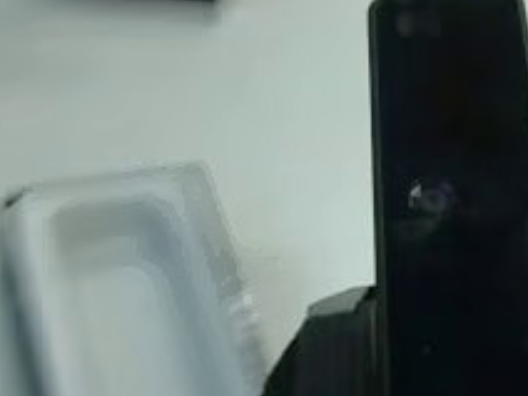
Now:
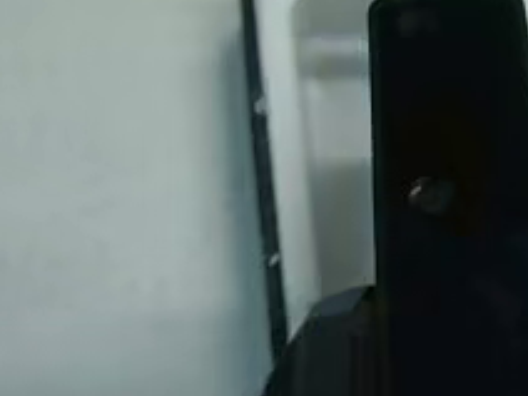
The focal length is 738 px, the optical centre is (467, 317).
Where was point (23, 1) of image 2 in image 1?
out of view
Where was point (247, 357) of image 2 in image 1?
out of view
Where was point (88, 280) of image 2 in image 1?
out of view
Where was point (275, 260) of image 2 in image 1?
out of view
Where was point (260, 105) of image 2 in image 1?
[16, 299]
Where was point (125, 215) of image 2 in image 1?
out of view
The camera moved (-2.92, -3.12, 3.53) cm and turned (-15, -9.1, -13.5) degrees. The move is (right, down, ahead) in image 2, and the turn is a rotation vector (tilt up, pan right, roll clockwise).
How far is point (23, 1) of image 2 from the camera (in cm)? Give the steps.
In image 1: out of view, so can't triangulate
Depth ≈ 16.4 cm
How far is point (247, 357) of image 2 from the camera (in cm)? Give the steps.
In image 1: out of view, so can't triangulate
Depth ≈ 15.7 cm
